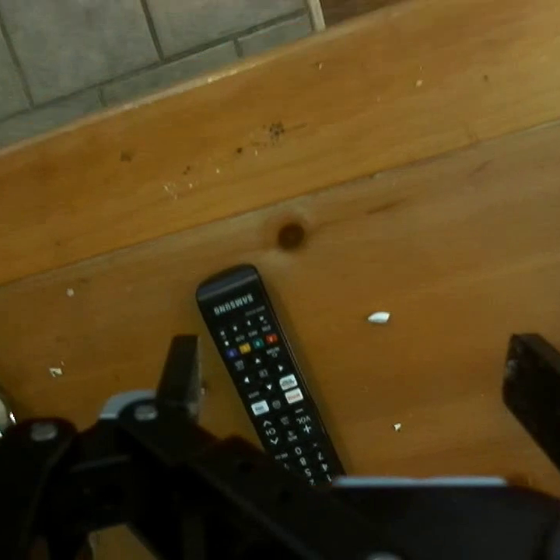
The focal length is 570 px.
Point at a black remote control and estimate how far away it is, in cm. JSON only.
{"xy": [232, 298], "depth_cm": 34.6}
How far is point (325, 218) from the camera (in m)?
0.349
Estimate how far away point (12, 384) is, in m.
0.419
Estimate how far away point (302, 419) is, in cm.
36.1
